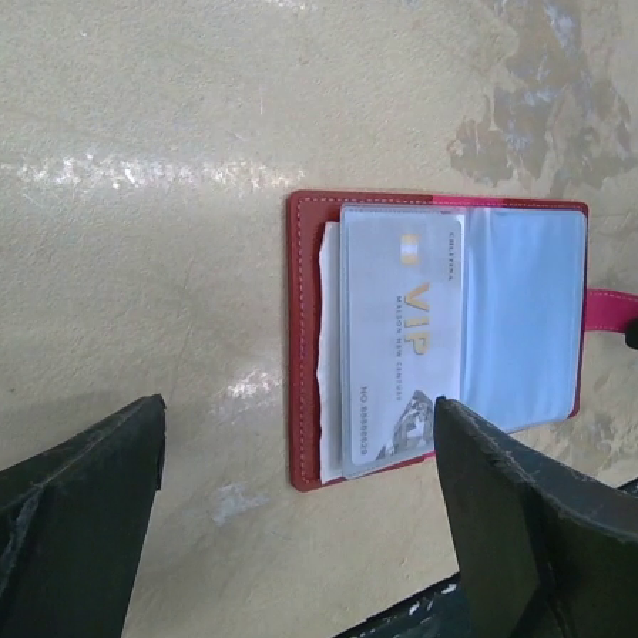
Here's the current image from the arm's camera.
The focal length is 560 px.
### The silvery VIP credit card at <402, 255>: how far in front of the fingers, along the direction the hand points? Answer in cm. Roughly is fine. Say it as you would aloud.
Seven centimetres.

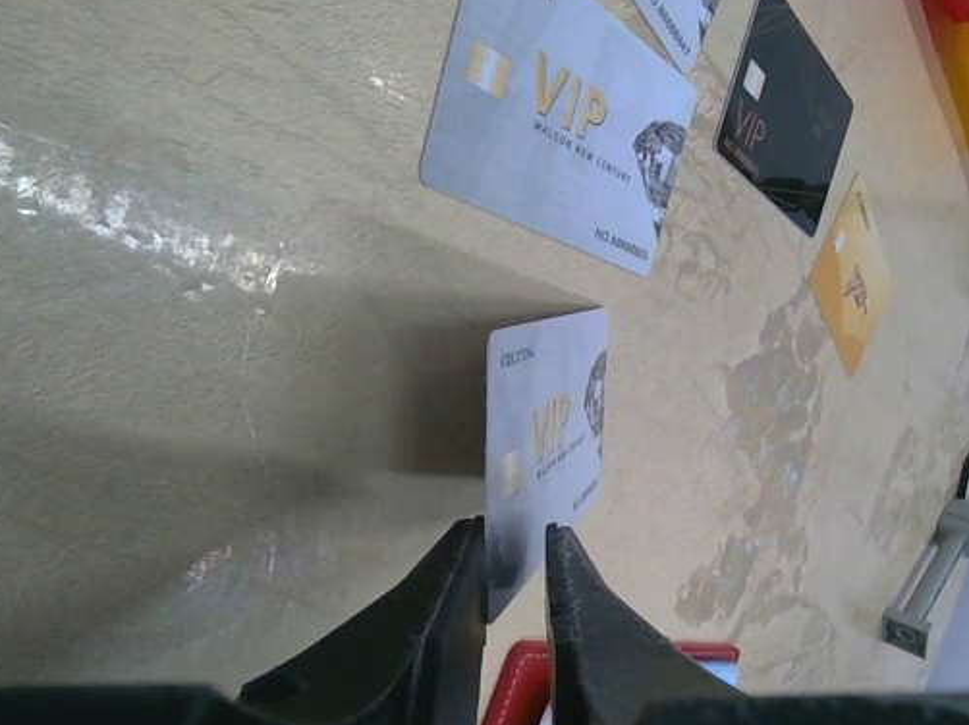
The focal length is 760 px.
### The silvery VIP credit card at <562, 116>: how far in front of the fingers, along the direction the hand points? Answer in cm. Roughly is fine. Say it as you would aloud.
Nine centimetres.

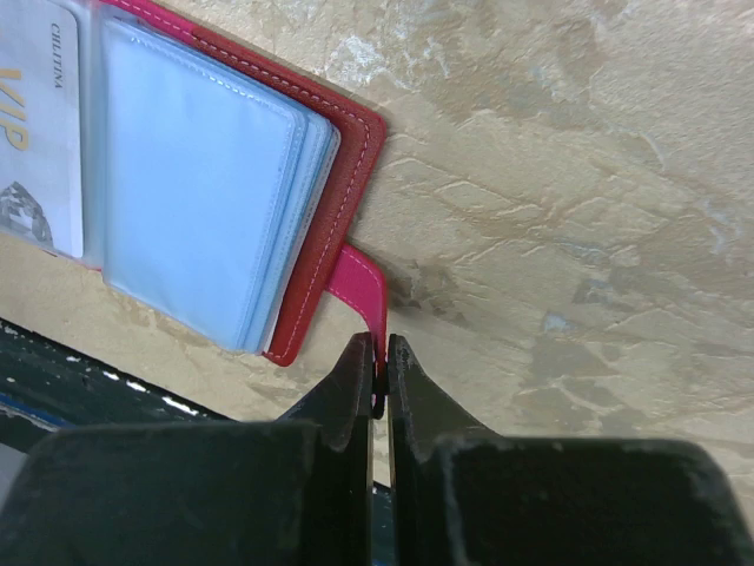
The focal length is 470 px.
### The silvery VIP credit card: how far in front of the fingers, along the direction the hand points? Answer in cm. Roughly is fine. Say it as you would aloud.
Five centimetres.

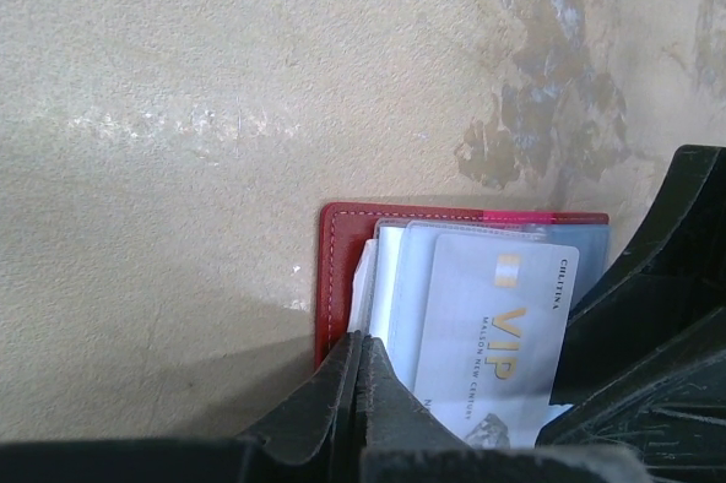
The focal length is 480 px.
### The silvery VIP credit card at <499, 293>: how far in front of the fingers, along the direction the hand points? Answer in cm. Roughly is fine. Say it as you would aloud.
Two centimetres.

